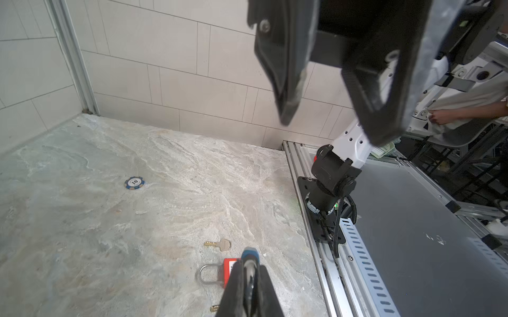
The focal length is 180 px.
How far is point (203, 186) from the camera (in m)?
0.455
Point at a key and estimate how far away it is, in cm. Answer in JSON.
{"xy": [225, 245], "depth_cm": 34.9}
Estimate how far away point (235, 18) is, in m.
0.507
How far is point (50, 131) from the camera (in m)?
0.509
